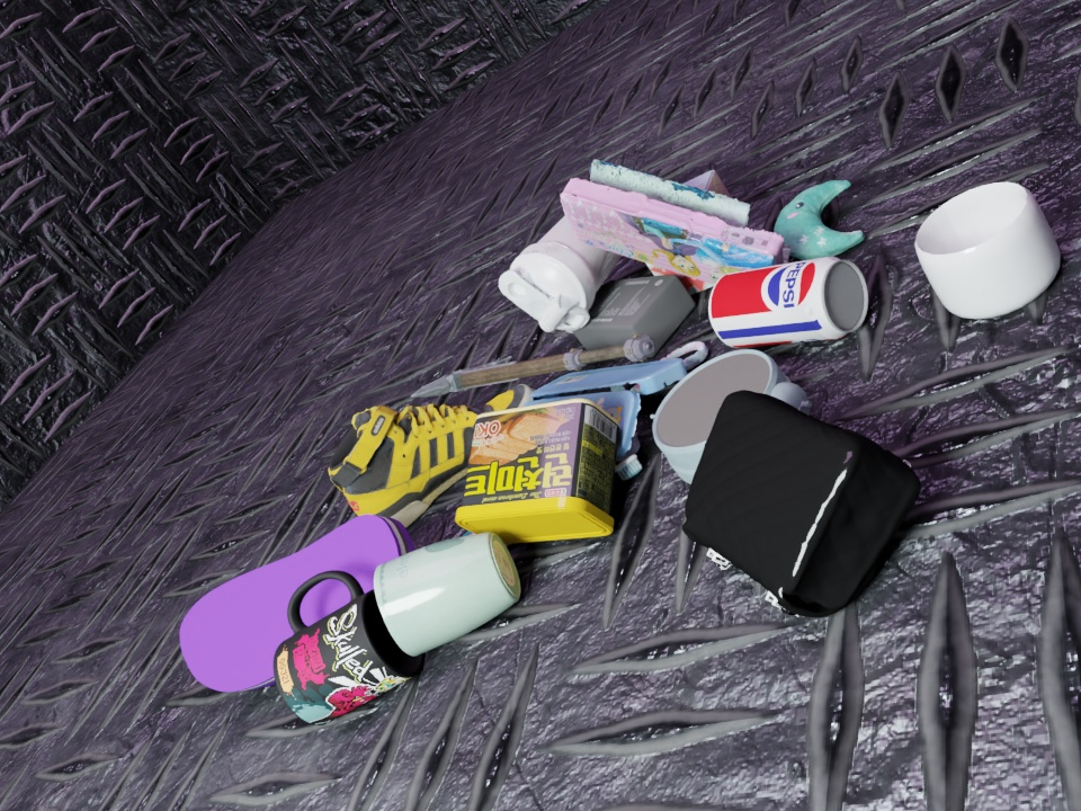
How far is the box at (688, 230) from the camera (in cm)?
102.7
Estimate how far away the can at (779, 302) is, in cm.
91.7
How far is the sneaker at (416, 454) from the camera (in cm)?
111.2
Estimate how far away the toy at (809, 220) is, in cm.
102.8
